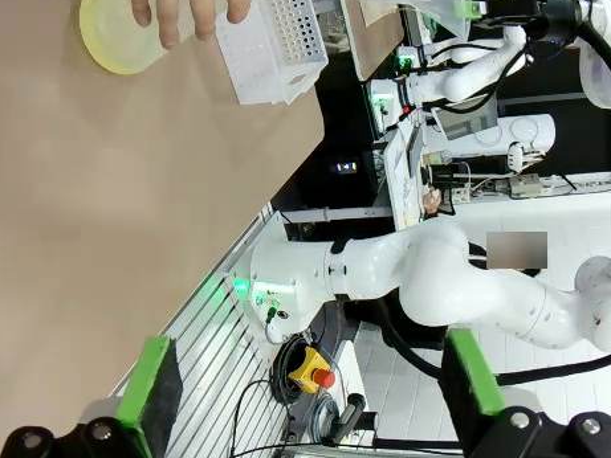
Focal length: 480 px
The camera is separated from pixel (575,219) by 4.1m.
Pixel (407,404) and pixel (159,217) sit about 2.6m from each other.
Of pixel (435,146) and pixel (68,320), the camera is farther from pixel (435,146).
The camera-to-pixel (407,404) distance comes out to 2.8m.
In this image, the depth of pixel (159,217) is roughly 0.5m.
